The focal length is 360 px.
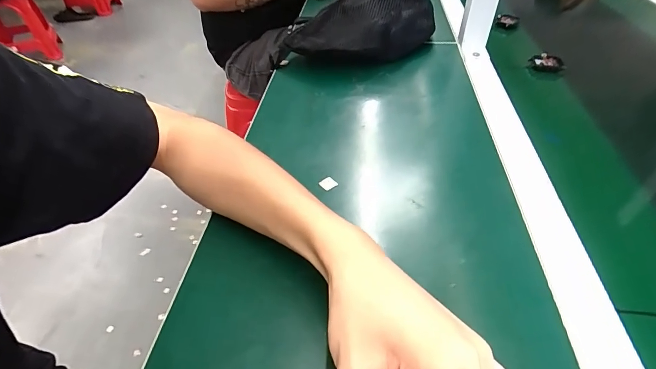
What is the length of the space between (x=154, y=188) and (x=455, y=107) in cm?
118.8

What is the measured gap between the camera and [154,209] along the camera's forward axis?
135.9 centimetres

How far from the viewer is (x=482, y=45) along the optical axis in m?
0.567

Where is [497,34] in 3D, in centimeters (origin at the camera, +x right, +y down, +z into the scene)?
(31.8, -28.0, 67.3)

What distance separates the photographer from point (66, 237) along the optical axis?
1.242 meters

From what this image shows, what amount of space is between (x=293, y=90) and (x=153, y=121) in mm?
239

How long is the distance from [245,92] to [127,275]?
70.2 centimetres

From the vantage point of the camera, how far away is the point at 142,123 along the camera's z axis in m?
0.333

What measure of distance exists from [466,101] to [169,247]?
105.0cm

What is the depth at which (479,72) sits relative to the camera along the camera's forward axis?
1.923ft

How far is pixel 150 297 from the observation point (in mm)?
1100

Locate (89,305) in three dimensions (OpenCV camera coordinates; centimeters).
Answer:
(-73.7, 37.2, 111.0)

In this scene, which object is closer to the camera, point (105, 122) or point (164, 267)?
point (105, 122)

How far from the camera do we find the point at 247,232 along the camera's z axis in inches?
12.69

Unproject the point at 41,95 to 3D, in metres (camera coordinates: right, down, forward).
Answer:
(-0.204, -0.063, 0.257)

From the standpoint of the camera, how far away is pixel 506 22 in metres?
0.665

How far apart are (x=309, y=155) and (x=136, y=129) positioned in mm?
177

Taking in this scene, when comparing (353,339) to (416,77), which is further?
(416,77)

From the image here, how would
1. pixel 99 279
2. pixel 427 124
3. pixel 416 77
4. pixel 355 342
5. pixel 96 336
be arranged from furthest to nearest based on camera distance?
pixel 99 279 → pixel 96 336 → pixel 427 124 → pixel 416 77 → pixel 355 342

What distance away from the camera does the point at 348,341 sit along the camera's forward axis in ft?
0.665

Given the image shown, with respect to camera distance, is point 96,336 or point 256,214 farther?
point 96,336

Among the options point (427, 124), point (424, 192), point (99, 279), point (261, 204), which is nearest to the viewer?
point (261, 204)

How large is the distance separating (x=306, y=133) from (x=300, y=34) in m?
0.204
